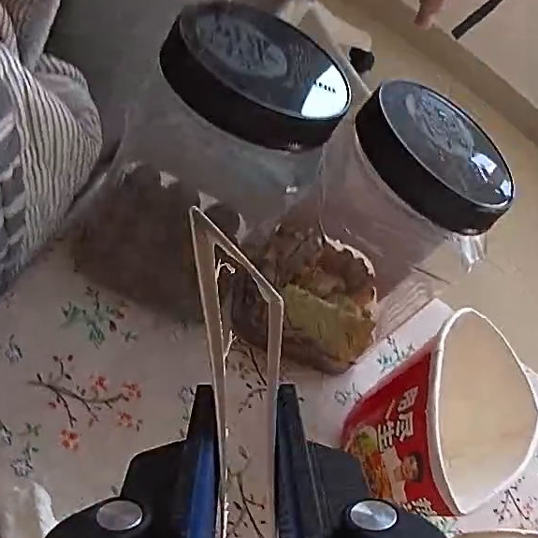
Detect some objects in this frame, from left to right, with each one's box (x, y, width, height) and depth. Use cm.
1. clear jar with black lid: [72, 3, 278, 319]; 23.5 cm
2. clear jar with black lid: [252, 80, 262, 291]; 25.9 cm

